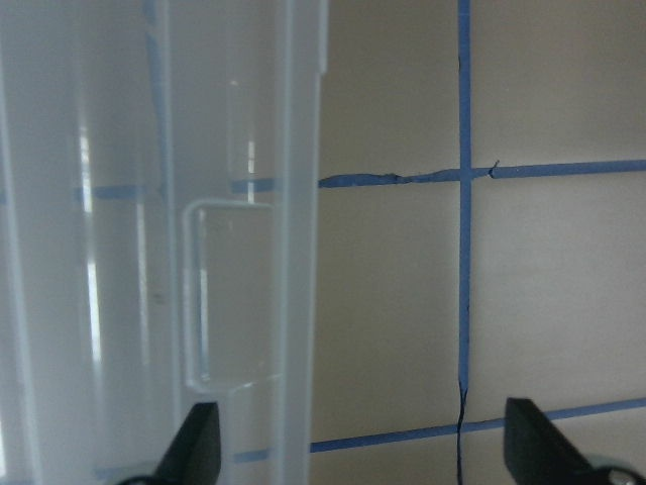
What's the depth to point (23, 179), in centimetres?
34.6
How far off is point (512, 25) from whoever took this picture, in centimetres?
37.8
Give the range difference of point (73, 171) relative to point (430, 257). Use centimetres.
-5.6
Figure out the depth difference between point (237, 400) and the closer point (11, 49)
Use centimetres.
7.5
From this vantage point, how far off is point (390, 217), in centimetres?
39.4
